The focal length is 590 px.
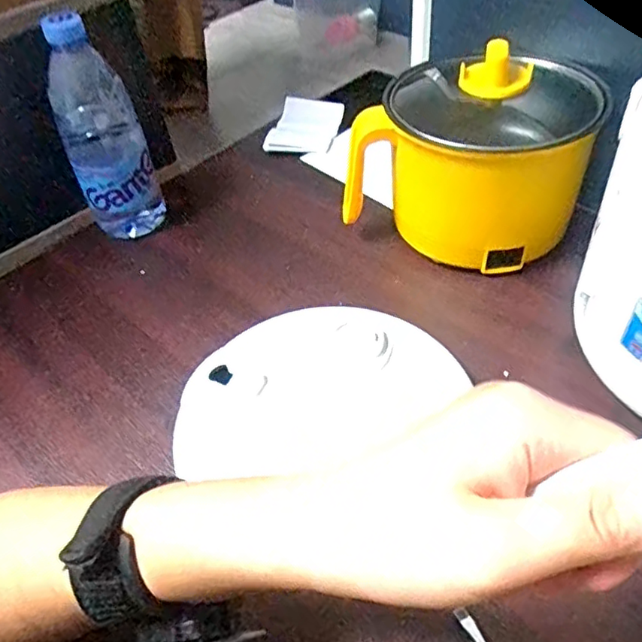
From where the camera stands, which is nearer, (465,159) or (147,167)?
(465,159)

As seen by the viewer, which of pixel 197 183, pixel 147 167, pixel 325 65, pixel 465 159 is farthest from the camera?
pixel 325 65

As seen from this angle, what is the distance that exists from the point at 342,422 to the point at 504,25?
0.462 m

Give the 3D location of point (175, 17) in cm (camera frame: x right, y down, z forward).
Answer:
(-16.5, -34.4, 66.7)

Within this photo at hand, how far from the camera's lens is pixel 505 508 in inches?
6.49

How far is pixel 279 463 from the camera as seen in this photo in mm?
390

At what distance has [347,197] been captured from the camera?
53.2 cm

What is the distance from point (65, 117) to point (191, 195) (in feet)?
0.574

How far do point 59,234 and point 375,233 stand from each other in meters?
0.312

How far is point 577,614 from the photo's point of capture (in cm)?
31.6

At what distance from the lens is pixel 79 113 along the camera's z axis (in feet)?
1.647

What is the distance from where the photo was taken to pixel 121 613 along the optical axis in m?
0.228

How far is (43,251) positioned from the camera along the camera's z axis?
0.582m

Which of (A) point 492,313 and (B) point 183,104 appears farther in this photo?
(B) point 183,104

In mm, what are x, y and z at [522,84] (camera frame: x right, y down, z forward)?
(154, -181, 451)

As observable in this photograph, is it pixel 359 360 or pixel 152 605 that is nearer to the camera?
pixel 152 605

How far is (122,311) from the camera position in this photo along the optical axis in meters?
0.672

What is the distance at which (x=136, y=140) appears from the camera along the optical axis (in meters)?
0.542

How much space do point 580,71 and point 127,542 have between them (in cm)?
50.5

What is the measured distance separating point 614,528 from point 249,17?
3.911ft

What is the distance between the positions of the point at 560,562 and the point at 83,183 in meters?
0.506

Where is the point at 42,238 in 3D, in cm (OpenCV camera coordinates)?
(-27.4, -8.1, 57.9)

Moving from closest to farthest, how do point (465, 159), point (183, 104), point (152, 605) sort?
1. point (152, 605)
2. point (465, 159)
3. point (183, 104)
